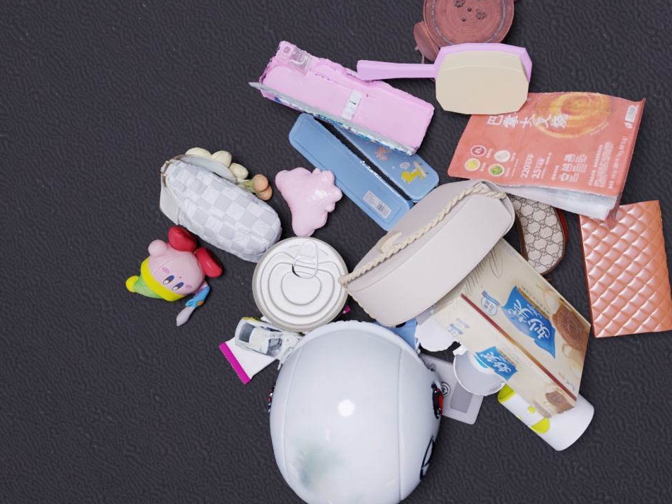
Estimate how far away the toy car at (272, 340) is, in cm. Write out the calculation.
Edge pixels: (236, 327), (293, 348)
True span ≈ 8.7 cm
Span in pixels = √((293 - 236)² + (348 - 327)²) = 61 px
Focal length ≈ 650 px
Distance = focal length · true span / span in pixels = 650 · 8.7 / 61 = 92.7 cm
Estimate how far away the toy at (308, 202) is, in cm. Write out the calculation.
Edge pixels: (284, 170), (309, 236)
True span ≈ 10.0 cm
Span in pixels = √((309 - 284)² + (236 - 170)²) = 71 px
Distance = focal length · true span / span in pixels = 650 · 10.0 / 71 = 91.5 cm
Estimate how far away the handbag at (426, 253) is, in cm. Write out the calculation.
Edge pixels: (364, 311), (497, 186)
True span ≈ 22.7 cm
Span in pixels = √((497 - 364)² + (311 - 186)²) = 183 px
Distance = focal length · true span / span in pixels = 650 · 22.7 / 183 = 80.6 cm
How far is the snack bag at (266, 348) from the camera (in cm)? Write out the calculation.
Edge pixels: (286, 330), (243, 383)
True span ≈ 10.0 cm
Span in pixels = √((286 - 243)² + (383 - 330)²) = 68 px
Distance = focal length · true span / span in pixels = 650 · 10.0 / 68 = 95.6 cm
